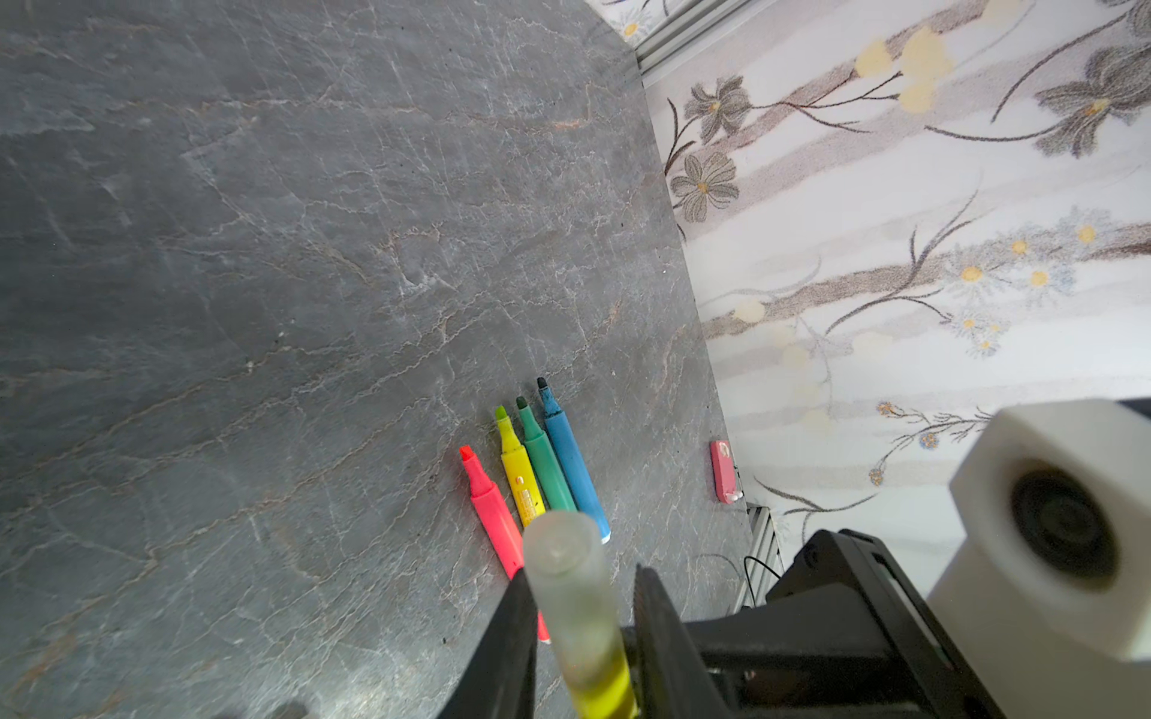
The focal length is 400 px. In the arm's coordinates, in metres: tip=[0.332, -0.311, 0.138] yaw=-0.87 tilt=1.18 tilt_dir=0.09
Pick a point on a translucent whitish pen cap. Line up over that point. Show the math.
Translucent whitish pen cap: at (605, 680)
Going straight down, the gripper lands at: (331, 568)
Error right in the picture ≈ -0.002 m
Error up in the picture ≈ -0.015 m
Picture right, in the arm's axes = (cos(yaw), sin(yaw)) = (cos(-0.87), sin(-0.87)) = (0.645, -0.764)
Picture up, in the arm's axes = (-sin(yaw), cos(yaw)) = (0.764, 0.645)
Move = error right × picture right + error up × picture up = -0.002 × (0.645, -0.764) + (-0.015) × (0.764, 0.645) = (-0.013, -0.008) m
New position = tip + move = (0.332, -0.311) + (-0.013, -0.008) = (0.319, -0.319) m
Distance to move = √((-0.013)² + (-0.008)²) = 0.015 m
Lined up to begin with (within 0.02 m)? 0.015 < 0.02, so yes
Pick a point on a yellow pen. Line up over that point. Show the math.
Yellow pen: at (517, 465)
Going straight down, the gripper lands at: (331, 568)
Error right in the picture ≈ 0.086 m
Error up in the picture ≈ 0.046 m
Picture right, in the arm's axes = (cos(yaw), sin(yaw)) = (cos(-0.87), sin(-0.87)) = (0.645, -0.764)
Picture up, in the arm's axes = (-sin(yaw), cos(yaw)) = (0.764, 0.645)
Move = error right × picture right + error up × picture up = 0.086 × (0.645, -0.764) + 0.046 × (0.764, 0.645) = (0.091, -0.036) m
New position = tip + move = (0.332, -0.311) + (0.091, -0.036) = (0.423, -0.347) m
Distance to move = √(0.091² + (-0.036)²) = 0.098 m
Lined up to begin with (within 0.02 m)? 0.098 ≥ 0.02, so no
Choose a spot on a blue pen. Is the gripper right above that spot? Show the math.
Blue pen: at (557, 425)
Going straight down, the gripper lands at: (331, 568)
Error right in the picture ≈ 0.121 m
Error up in the picture ≈ 0.075 m
Picture right, in the arm's axes = (cos(yaw), sin(yaw)) = (cos(-0.87), sin(-0.87)) = (0.645, -0.764)
Picture up, in the arm's axes = (-sin(yaw), cos(yaw)) = (0.764, 0.645)
Move = error right × picture right + error up × picture up = 0.121 × (0.645, -0.764) + 0.075 × (0.764, 0.645) = (0.135, -0.044) m
New position = tip + move = (0.332, -0.311) + (0.135, -0.044) = (0.467, -0.355) m
Distance to move = √(0.135² + (-0.044)²) = 0.142 m
Lined up (within 0.02 m)? 0.142 ≥ 0.02, so no
